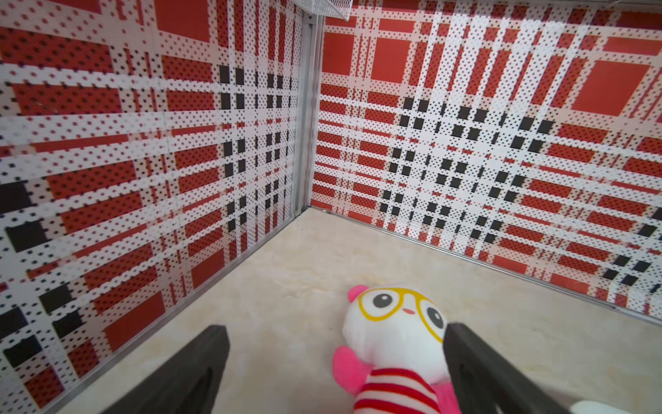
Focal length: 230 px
estimated 3D distance, pixel (110, 149) to pixel (444, 282): 50.8 cm
range to pixel (603, 376): 31.2 cm
pixel (110, 149) z-depth: 23.2 cm
